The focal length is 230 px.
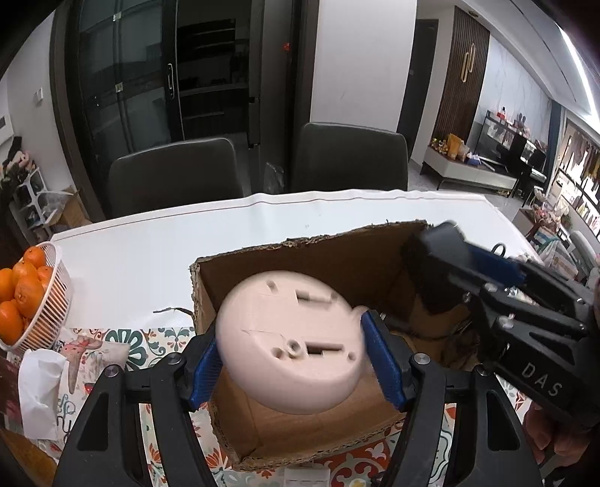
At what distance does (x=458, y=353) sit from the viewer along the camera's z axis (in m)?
0.175

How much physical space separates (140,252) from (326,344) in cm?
41.4

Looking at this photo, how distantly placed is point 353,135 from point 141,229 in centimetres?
62.6

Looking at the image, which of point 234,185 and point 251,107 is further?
point 251,107

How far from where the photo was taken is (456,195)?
58.5cm

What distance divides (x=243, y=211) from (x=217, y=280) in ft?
0.982

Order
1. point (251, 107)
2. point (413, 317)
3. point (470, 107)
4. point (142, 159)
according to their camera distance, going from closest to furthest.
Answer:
point (413, 317) < point (142, 159) < point (251, 107) < point (470, 107)

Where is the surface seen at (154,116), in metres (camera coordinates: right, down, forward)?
(-0.816, -0.791, 0.951)

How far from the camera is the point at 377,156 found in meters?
0.650

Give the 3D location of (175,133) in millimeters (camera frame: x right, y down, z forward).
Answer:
(-706, -701, 1068)

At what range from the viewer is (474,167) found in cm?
195.9

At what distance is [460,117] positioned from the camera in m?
1.882

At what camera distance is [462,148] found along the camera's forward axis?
1.879 m

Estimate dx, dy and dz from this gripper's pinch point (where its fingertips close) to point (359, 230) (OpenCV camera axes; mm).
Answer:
(54, -55, 62)

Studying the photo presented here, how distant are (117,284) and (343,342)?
395mm

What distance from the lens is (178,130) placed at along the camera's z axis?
1.058 m

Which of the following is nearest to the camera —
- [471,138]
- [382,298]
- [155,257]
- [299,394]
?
[299,394]

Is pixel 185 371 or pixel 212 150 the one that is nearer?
pixel 185 371

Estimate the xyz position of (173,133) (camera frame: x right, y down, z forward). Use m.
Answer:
(-0.722, -0.702, 1.063)

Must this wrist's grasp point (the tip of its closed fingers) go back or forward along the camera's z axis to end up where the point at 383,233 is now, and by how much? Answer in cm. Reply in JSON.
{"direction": "forward", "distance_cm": 7.1}

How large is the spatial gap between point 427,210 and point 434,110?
2.386 meters

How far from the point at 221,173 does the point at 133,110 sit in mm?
1061

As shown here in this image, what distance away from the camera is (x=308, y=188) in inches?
26.81

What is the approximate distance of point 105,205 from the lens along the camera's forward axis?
1.198 meters

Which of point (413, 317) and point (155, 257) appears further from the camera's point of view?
point (155, 257)

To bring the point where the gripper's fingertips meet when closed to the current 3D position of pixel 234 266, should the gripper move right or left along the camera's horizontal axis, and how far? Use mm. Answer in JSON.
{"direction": "left", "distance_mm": 48}

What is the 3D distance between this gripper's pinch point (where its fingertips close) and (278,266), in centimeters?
6.4
